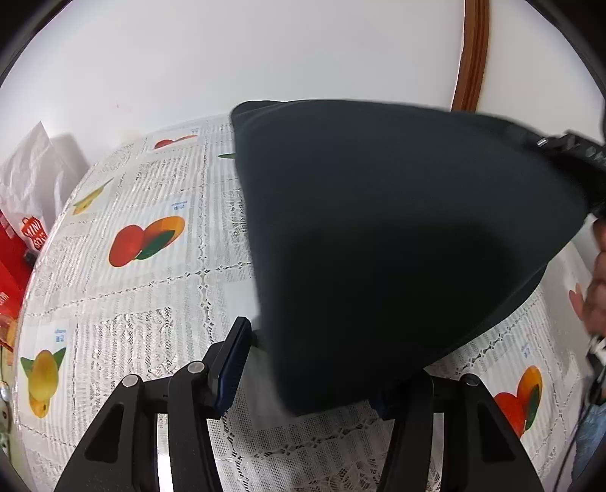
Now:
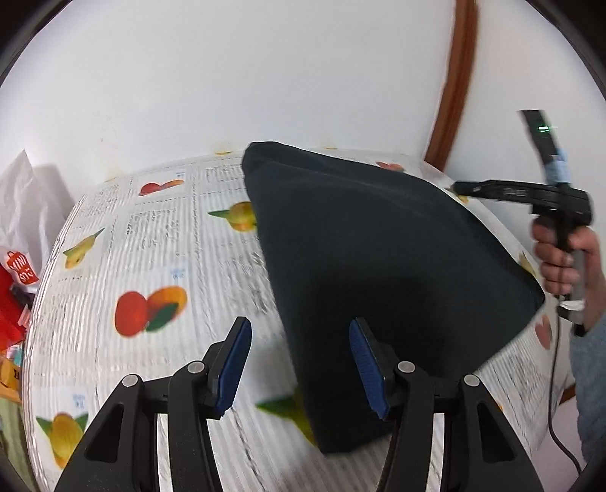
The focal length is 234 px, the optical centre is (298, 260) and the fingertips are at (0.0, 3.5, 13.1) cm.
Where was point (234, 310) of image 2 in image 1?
[231, 234]
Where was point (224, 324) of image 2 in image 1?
[218, 248]
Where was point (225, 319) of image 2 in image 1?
[220, 243]
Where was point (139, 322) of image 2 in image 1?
[132, 251]
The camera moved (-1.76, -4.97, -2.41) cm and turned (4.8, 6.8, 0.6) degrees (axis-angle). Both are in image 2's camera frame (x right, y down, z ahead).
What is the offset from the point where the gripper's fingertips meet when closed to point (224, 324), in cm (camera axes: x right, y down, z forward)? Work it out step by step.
Match in image 1: (218, 248)
Lens distortion: too large to triangulate
Estimated depth ≈ 18.6 cm
Right of the camera ≈ -6.3 cm
Down from the camera ≈ 5.4 cm
Offset = (right, down, depth) - fingertips = (-6.3, 5.4, 18.6) - (0.0, 3.5, 13.1) = (-6.3, 1.9, 5.5) cm
Between the fingers? no
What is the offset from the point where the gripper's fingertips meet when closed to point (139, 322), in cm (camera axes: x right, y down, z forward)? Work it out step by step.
Match in image 1: (132, 251)
Lens distortion: significant, but it mostly cancels in the depth
Corrected for the turn = (132, 251) rotated by (-4.8, -6.8, -0.6) degrees = (86, 273)
Parallax in x = 86 - 139 = -53 px
Pixels from centre = 86 - 298 = -212 px
Depth = (focal length * move right - pixels from centre * move ahead) / parallax = (234 * (-1.76) - (-212) * (-2.41)) / (-53) = (-411.84 - 510.92) / (-53) = -922.76 / (-53) = 17.4 cm
Right of the camera ≈ -14.7 cm
Down from the camera ≈ 5.7 cm
Offset = (right, down, depth) - fingertips = (-14.7, 5.7, 17.4) - (0.0, 3.5, 13.1) = (-14.7, 2.2, 4.3) cm
Between the fingers? no
